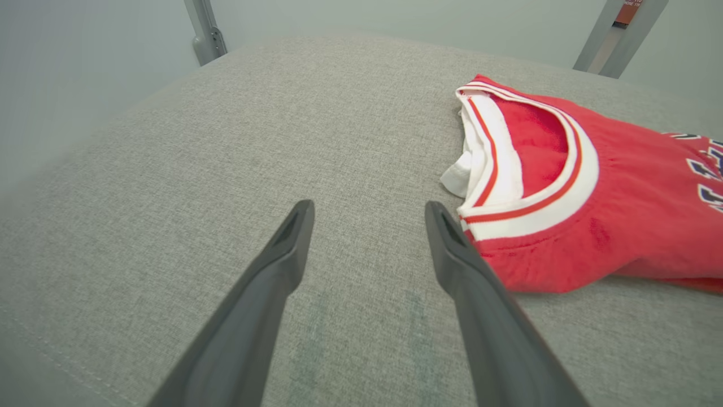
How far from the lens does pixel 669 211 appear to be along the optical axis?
0.437 feet

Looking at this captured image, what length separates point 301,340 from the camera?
13.1cm

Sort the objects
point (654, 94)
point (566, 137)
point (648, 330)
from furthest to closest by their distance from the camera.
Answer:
1. point (654, 94)
2. point (566, 137)
3. point (648, 330)

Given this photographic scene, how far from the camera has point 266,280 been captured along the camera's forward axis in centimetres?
7.1

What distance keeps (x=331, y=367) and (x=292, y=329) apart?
26mm

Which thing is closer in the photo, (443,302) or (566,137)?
(443,302)

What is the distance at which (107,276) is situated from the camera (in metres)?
0.152

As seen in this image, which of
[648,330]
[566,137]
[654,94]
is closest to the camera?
[648,330]

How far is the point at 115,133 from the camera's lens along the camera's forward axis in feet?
0.765

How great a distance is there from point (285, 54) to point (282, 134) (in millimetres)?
176

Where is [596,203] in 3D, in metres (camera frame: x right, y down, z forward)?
(0.121, 0.006, 0.137)

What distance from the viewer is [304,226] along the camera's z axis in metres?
0.089

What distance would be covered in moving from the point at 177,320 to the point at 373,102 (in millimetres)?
215

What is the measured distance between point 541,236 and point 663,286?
0.273 ft

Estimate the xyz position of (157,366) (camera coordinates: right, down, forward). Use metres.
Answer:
(-0.101, 0.085, 0.128)

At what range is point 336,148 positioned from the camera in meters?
0.208

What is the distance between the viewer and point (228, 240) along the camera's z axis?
0.531ft

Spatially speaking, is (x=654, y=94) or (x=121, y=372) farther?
(x=654, y=94)

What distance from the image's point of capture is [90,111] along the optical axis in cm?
52.1

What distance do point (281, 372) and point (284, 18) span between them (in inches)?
31.61

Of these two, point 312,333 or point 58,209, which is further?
point 58,209

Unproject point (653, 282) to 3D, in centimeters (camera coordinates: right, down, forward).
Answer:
(15.6, 4.9, 13.9)

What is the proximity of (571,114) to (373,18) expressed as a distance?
58.6 centimetres
